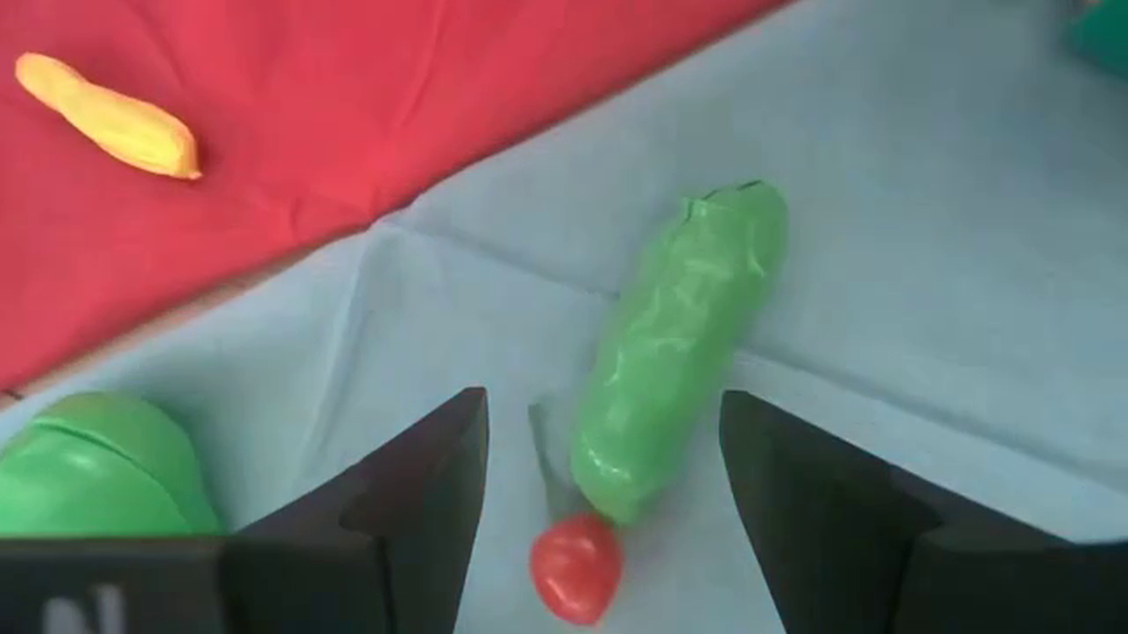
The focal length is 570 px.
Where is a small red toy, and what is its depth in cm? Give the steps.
Position in the image: (577, 567)
Edges: (531, 568), (623, 568)
Apparent size = 623 − 531 = 92 px
Actual size ≈ 2.3 cm
Distance = focal length × actual size ÷ apparent size = 570 × 2.3 ÷ 92 = 14.2 cm
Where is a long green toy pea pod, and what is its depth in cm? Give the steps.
Position in the image: (679, 353)
Edges: (588, 503), (753, 181)
Apparent size = √((753 − 588)² + (503 − 181)²) = 362 px
Actual size ≈ 8.9 cm
Distance = focal length × actual size ÷ apparent size = 570 × 8.9 ÷ 362 = 14.0 cm
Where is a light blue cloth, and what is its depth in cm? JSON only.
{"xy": [917, 265], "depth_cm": 14.6}
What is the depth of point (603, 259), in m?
0.158
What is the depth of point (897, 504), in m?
0.063
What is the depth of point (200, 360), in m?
0.174
